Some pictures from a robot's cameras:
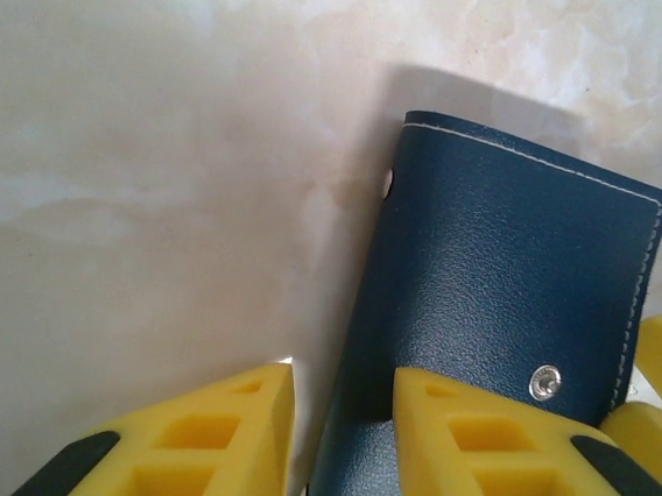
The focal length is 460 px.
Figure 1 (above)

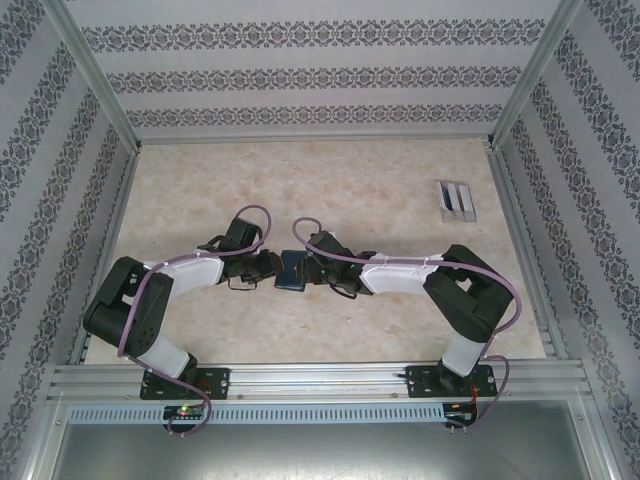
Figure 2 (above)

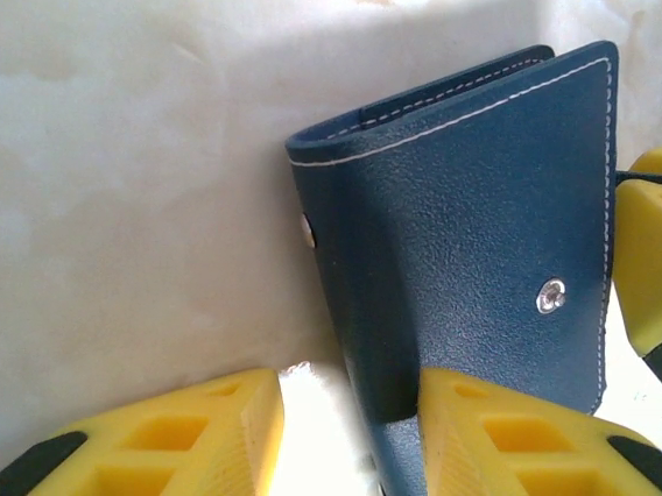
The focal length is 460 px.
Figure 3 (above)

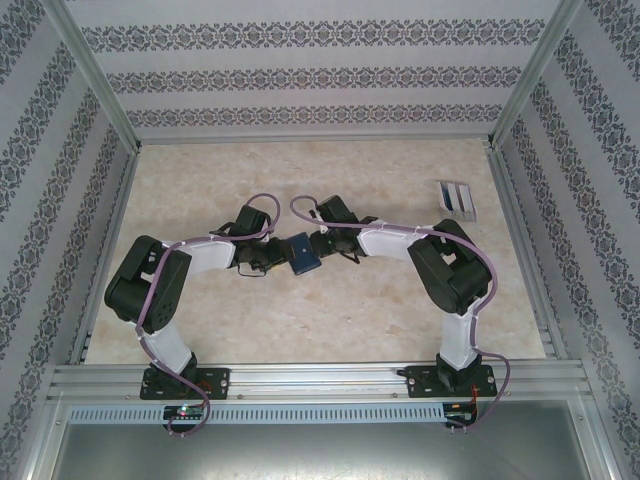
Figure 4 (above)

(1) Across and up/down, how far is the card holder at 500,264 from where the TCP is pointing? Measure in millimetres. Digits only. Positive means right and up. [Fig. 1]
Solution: [33, 20]
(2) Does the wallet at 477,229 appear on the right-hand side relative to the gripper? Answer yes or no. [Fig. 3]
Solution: Yes.
